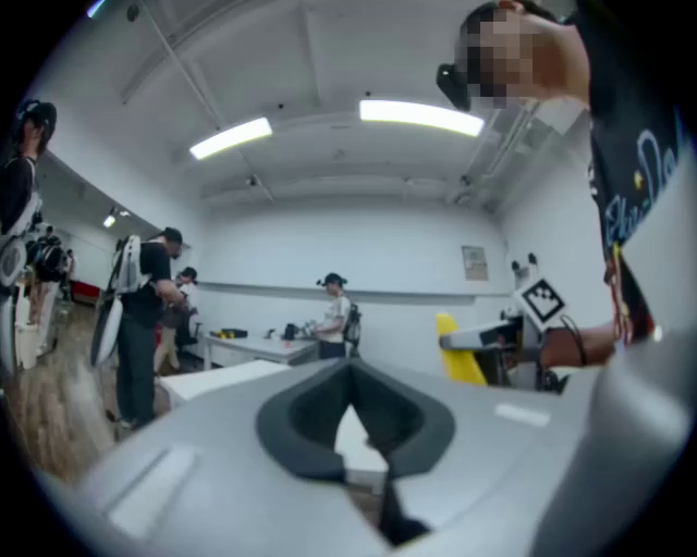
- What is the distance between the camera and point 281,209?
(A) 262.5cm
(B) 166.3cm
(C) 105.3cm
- (A)
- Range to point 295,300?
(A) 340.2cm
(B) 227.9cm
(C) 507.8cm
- (B)
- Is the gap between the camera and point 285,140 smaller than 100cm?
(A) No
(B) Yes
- (A)
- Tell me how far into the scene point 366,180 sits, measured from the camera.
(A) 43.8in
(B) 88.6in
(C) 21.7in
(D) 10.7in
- (B)
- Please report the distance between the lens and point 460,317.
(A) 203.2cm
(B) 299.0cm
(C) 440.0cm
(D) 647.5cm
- (A)
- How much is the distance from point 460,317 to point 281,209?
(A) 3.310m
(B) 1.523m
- (A)
